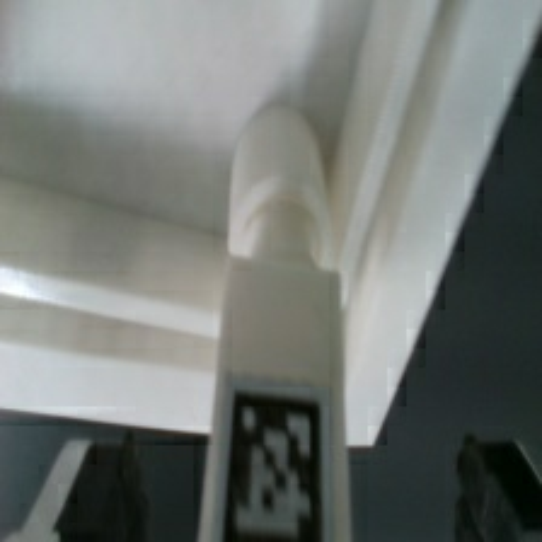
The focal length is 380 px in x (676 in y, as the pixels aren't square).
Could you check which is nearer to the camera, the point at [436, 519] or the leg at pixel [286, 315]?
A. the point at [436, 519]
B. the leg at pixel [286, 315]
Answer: B
